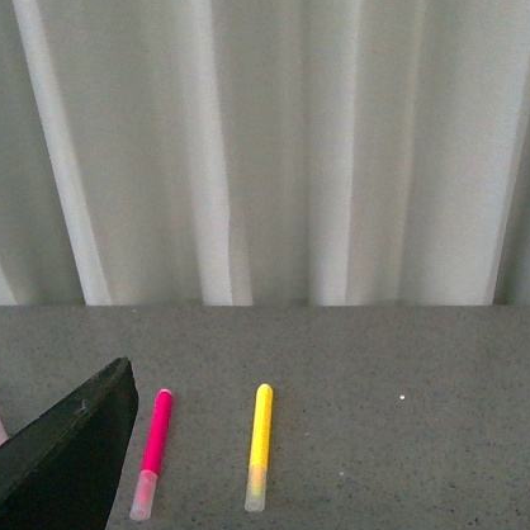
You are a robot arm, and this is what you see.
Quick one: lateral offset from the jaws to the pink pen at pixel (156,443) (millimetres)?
128 millimetres left to line up with the pink pen at pixel (156,443).
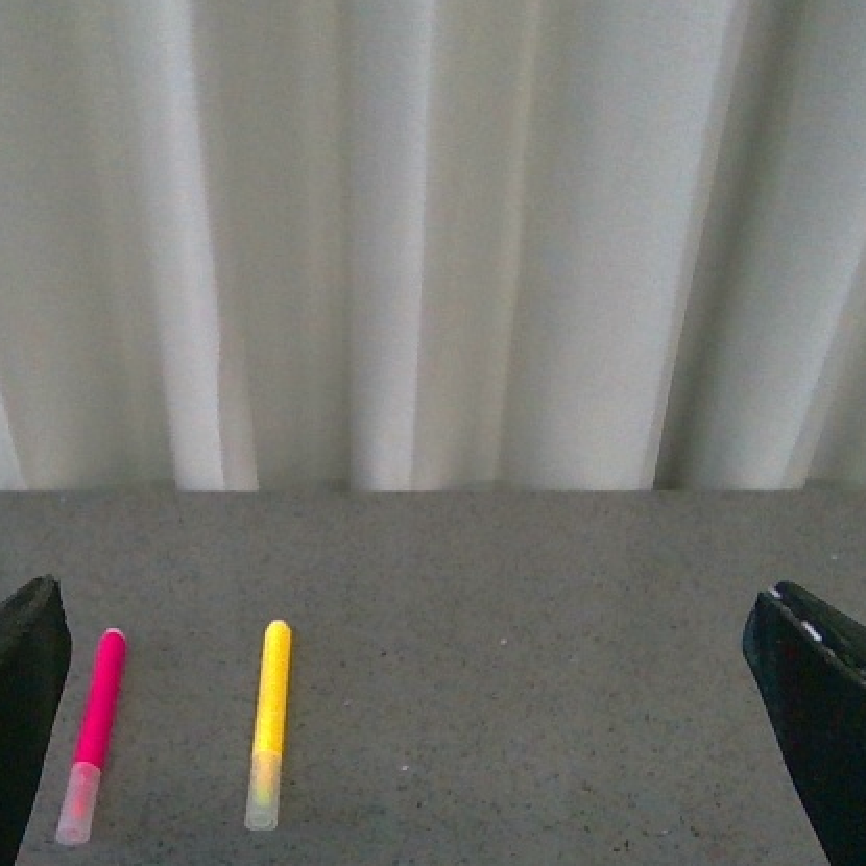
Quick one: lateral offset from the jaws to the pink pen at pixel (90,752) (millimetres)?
128 millimetres left to line up with the pink pen at pixel (90,752).
